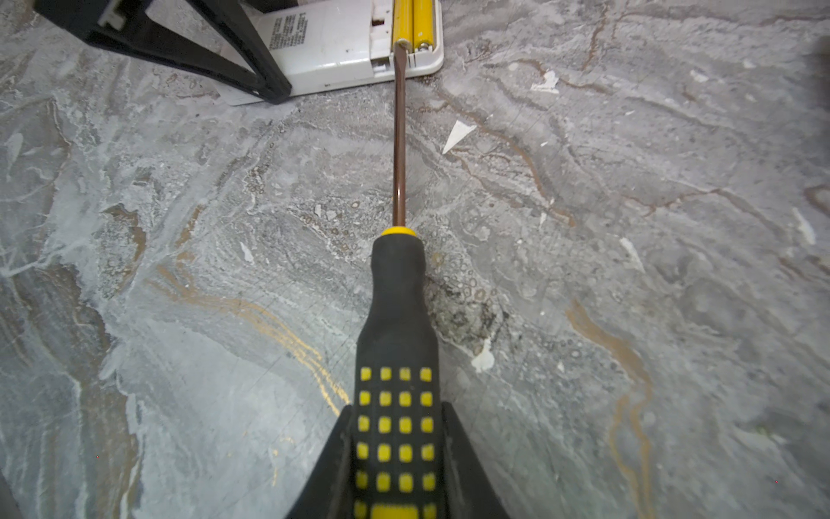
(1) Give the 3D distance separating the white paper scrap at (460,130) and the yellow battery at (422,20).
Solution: 57 millimetres.
